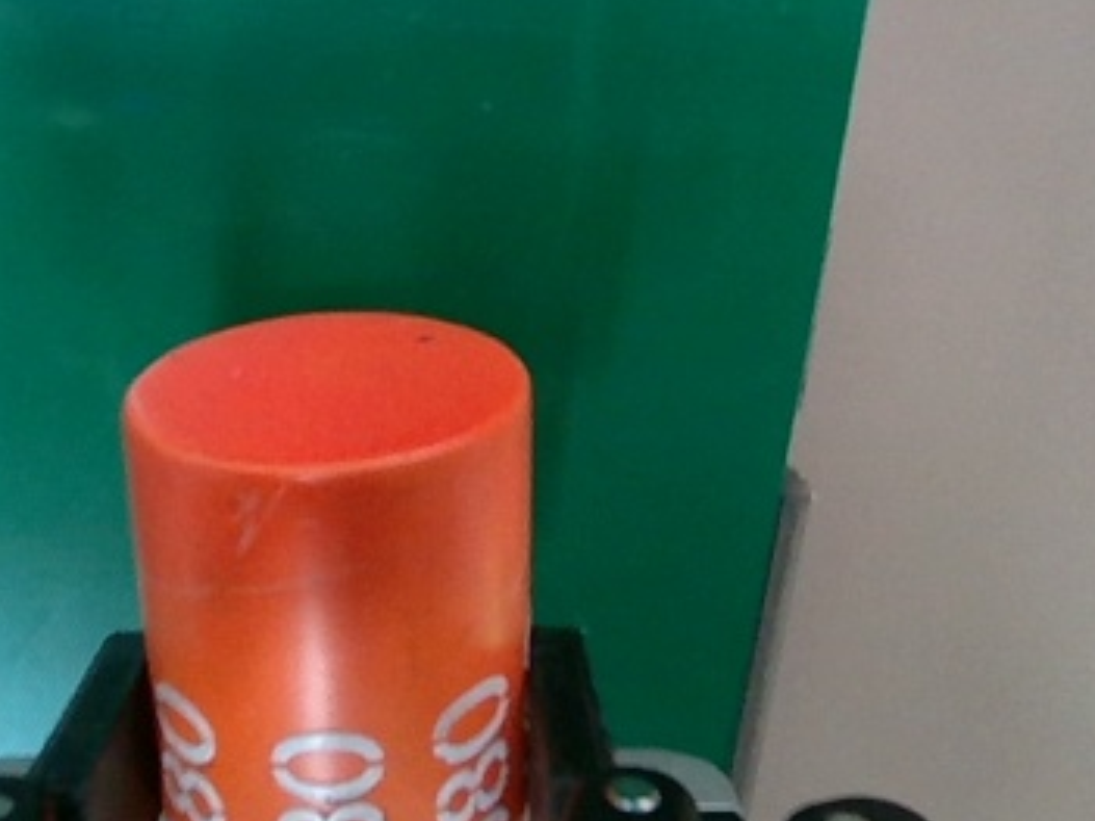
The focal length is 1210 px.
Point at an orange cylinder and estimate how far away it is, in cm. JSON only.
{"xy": [326, 460], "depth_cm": 11.8}
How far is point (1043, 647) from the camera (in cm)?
30.6
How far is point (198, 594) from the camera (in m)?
0.12
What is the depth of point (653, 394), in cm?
19.7
